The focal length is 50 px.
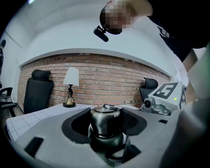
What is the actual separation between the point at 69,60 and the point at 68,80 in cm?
44.0

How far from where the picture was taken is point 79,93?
1.808 feet

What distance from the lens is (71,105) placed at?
38.2 cm

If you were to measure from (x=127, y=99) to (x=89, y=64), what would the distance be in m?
0.708

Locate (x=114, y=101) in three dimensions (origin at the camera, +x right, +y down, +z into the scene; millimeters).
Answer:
(116, 233, 602)

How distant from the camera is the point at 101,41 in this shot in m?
0.567

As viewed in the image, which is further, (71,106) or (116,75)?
(116,75)

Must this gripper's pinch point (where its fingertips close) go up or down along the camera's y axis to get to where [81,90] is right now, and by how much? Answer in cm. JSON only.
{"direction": "down", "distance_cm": 3.7}

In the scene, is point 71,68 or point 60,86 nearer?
point 71,68

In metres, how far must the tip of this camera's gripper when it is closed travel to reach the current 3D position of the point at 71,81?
0.428

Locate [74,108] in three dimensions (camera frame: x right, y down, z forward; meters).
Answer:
(-0.276, 0.225, 0.370)

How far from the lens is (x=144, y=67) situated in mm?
794

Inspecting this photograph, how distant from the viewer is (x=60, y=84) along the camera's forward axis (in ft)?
1.730

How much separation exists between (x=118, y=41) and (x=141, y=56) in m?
0.434

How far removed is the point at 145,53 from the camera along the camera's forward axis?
2.222 feet

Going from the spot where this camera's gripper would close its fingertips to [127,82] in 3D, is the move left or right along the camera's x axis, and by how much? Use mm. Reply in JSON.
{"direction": "right", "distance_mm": 312}

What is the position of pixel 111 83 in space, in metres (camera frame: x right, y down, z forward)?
(0.088, 0.006, 0.636)

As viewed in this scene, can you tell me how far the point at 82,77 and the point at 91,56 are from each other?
32.9cm

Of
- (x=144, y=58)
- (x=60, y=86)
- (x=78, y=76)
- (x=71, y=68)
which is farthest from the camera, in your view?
(x=144, y=58)

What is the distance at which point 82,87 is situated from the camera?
1.876 ft

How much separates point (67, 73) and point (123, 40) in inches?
36.79

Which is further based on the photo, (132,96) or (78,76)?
(132,96)

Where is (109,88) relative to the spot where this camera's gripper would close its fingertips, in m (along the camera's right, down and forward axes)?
(0.049, 0.011, 0.511)

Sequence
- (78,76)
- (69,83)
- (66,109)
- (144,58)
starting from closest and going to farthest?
(66,109), (69,83), (78,76), (144,58)

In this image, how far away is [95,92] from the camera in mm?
585

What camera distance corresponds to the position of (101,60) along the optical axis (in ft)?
2.200

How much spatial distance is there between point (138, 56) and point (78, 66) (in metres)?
0.899
